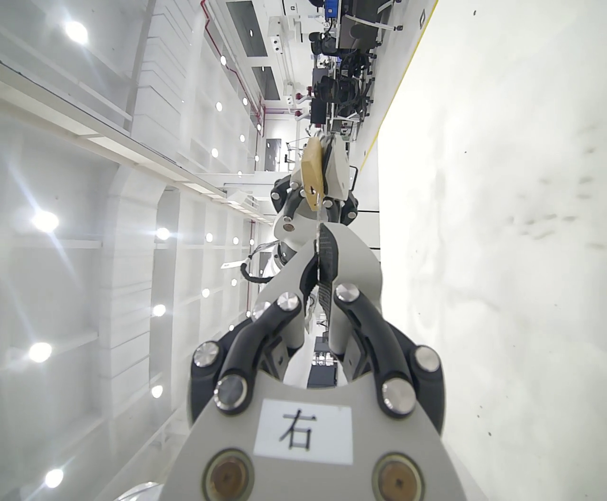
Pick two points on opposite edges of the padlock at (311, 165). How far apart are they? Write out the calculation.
Actual span: about 5.4 cm
Edge pixels: (310, 137), (313, 210)
Span in pixels = sqrt((313 - 310)^2 + (210 - 137)^2) = 73 px
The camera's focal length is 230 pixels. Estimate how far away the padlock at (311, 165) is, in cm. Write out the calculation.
Depth = focal length * actual span / span in pixels = 230 * 5.4 / 73 = 17.0 cm
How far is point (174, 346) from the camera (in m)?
3.83
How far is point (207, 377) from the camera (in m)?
0.07
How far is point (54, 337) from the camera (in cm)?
234.3
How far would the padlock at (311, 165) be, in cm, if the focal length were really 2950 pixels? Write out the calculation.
Depth = focal length * actual span / span in pixels = 2950 * 5.4 / 73 = 218.2 cm
